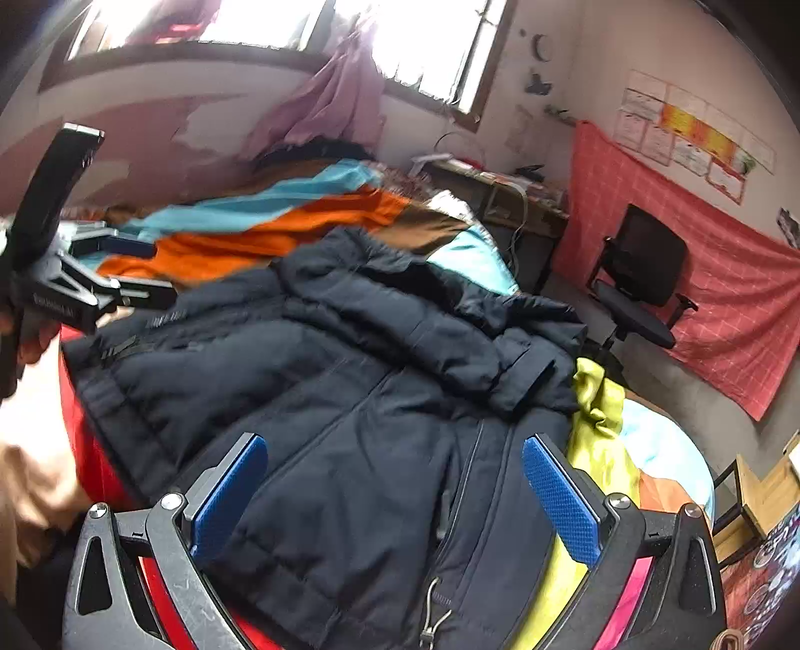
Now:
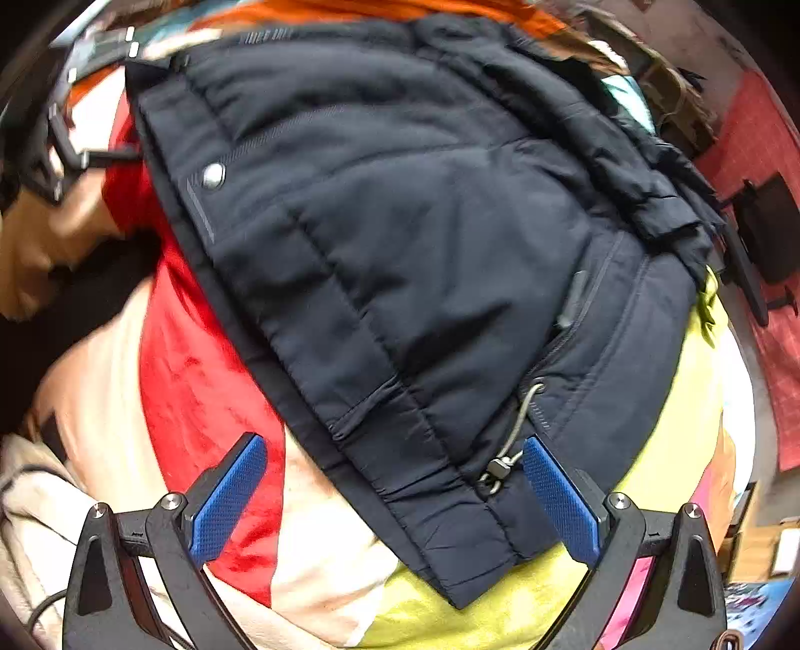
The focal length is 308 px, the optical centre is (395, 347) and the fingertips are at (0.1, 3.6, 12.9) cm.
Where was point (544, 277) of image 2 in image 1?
[412, 520]
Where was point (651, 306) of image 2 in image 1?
[519, 473]
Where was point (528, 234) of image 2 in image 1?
[394, 493]
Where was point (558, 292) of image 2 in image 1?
[427, 523]
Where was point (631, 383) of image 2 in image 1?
[511, 546]
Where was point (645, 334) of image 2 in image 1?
[516, 502]
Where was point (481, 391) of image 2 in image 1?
[393, 601]
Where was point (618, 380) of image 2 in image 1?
[499, 549]
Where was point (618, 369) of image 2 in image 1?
[496, 542]
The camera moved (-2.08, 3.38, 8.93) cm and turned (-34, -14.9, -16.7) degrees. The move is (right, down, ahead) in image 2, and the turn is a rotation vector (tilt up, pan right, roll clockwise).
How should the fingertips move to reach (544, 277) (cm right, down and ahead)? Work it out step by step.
Same point in image 1: (412, 520)
Lens distortion: too large to triangulate
Depth by eye ≈ 13.5 cm
Right of the camera ≈ 7.3 cm
Down from the camera ≈ -3.5 cm
Offset = (right, down, depth) - fingertips = (7.3, -3.5, 13.5) - (0.1, 3.6, 12.9) = (7.2, -7.1, 0.6) cm
If I closed now, would that point be between the fingertips? no
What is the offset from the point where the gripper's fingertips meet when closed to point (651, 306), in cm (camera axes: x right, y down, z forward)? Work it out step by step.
Same point in image 1: (519, 473)
Lens distortion: too large to triangulate
Depth by eye ≈ 16.2 cm
Right of the camera ≈ 18.4 cm
Down from the camera ≈ -3.0 cm
Offset = (right, down, depth) - fingertips = (18.4, -3.0, 16.2) - (0.1, 3.6, 12.9) = (18.3, -6.6, 3.3) cm
If I closed now, would that point be between the fingertips? no
